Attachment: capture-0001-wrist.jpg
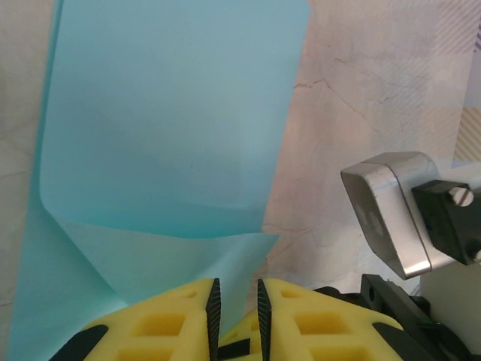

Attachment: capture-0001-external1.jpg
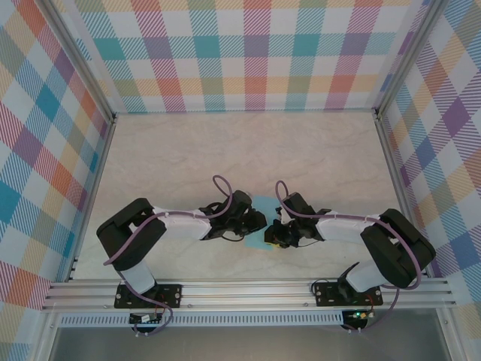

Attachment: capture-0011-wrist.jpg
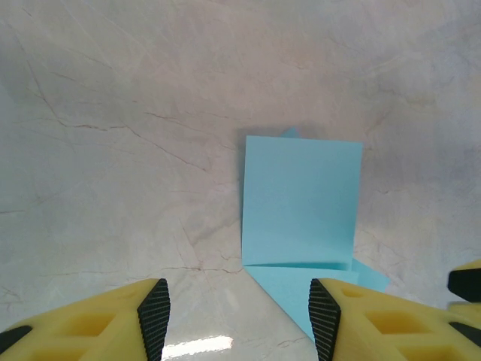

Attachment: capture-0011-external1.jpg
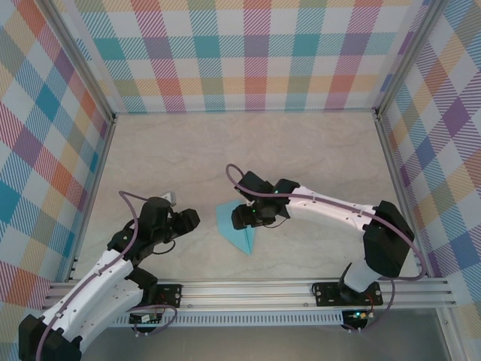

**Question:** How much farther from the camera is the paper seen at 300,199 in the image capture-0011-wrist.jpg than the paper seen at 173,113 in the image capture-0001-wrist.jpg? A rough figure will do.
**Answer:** 13 centimeters

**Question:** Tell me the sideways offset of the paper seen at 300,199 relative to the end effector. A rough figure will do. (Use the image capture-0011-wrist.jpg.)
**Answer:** 5 centimeters to the right

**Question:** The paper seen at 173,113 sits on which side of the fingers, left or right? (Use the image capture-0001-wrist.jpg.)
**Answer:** left

